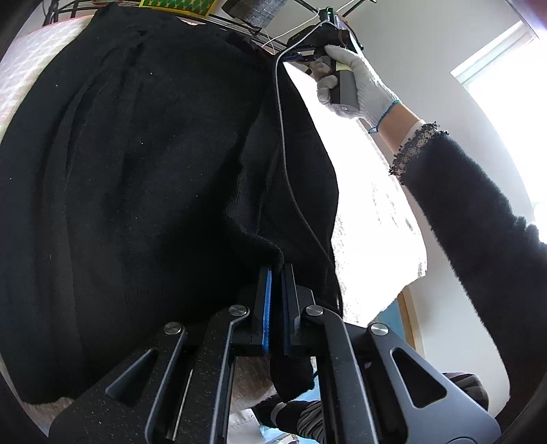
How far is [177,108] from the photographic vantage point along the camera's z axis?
0.181 metres

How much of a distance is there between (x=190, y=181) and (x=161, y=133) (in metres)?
0.057

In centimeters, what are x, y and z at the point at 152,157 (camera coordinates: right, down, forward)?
(-9.8, -4.9, 15.0)

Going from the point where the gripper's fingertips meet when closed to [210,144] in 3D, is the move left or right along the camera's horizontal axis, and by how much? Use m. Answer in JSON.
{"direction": "left", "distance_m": 0.059}

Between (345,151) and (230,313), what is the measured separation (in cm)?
39.6

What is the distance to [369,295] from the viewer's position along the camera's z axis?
0.251 metres

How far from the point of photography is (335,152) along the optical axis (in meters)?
0.361

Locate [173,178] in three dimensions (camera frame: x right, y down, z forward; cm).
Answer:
(-7.9, -3.1, 15.6)

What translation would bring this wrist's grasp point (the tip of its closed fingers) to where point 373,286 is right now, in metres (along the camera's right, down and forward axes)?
(0.144, 0.063, 0.135)

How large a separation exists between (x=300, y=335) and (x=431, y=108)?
1.375 meters

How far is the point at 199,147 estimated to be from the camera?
18.2 centimetres

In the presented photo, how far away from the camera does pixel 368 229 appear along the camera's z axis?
1.040 ft

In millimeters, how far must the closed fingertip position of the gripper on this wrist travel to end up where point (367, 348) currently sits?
78

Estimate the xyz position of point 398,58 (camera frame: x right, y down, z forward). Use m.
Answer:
(0.852, -1.071, 0.941)

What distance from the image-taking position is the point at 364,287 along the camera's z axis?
25.1cm

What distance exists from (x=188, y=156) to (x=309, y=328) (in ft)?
0.536

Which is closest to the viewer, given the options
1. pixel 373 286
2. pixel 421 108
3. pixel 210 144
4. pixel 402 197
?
pixel 210 144

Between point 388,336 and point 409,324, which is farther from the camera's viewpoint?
point 409,324

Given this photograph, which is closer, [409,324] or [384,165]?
[384,165]

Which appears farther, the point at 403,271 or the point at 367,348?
the point at 403,271

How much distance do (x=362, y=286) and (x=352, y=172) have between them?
0.214 metres

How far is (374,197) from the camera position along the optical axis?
38.6cm

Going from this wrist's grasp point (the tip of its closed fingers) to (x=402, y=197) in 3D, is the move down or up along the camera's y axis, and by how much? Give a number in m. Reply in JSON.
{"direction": "up", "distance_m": 0.092}

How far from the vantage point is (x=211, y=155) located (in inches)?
7.36

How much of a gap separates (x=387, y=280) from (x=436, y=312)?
1145mm

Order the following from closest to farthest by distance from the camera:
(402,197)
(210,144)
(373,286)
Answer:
(210,144) → (373,286) → (402,197)

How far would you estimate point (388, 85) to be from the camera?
1.046 metres
